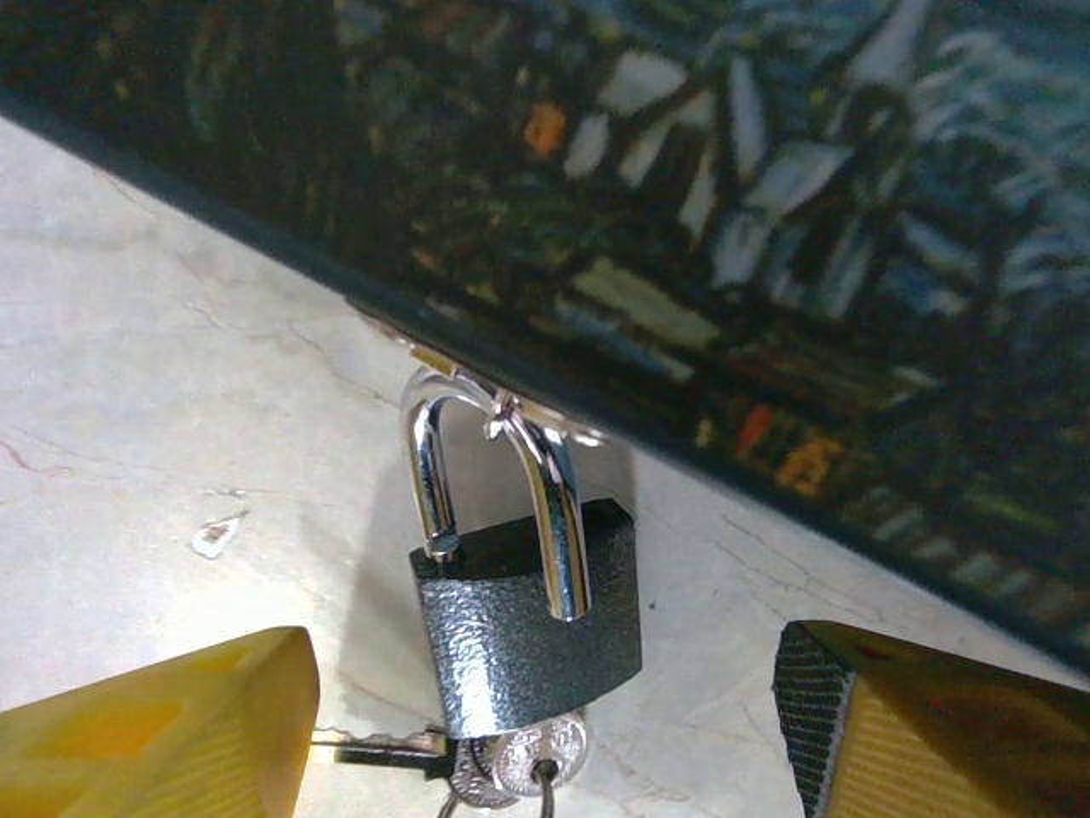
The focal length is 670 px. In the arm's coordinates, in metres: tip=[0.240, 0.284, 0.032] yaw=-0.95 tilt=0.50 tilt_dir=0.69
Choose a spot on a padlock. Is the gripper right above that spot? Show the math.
Padlock: at (528, 600)
Where the gripper would land: (549, 650)
Gap right in the image ≈ -0.003 m
Gap up in the image ≈ 0.008 m
Image right, in the arm's axes = (cos(yaw), sin(yaw)) = (cos(-0.95), sin(-0.95)) = (0.582, -0.813)
Image up, in the arm's axes = (-sin(yaw), cos(yaw)) = (0.813, 0.582)
Move = gap right · image right + gap up · image up = -0.003 · (0.582, -0.813) + 0.008 · (0.813, 0.582) = (0.005, 0.007) m
Target = tip + move = (0.240, 0.284) + (0.005, 0.007) = (0.245, 0.291) m
Distance to move = √(0.005² + 0.007²) = 0.009 m
Lined up (within 0.02 m)? 0.009 < 0.02, so yes
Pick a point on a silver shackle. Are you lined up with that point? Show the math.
Silver shackle: at (421, 409)
Where the gripper would land: (549, 650)
Gap right in the image ≈ -0.017 m
Gap up in the image ≈ 0.036 m
Image right, in the arm's axes = (cos(yaw), sin(yaw)) = (cos(-0.95), sin(-0.95)) = (0.582, -0.813)
Image up, in the arm's axes = (-sin(yaw), cos(yaw)) = (0.813, 0.582)
Move = gap right · image right + gap up · image up = -0.017 · (0.582, -0.813) + 0.036 · (0.813, 0.582) = (0.019, 0.035) m
Target = tip + move = (0.240, 0.284) + (0.019, 0.035) = (0.259, 0.319) m
Distance to move = √(0.019² + 0.035²) = 0.040 m
Lined up (within 0.02 m)? 0.040 ≥ 0.02, so no
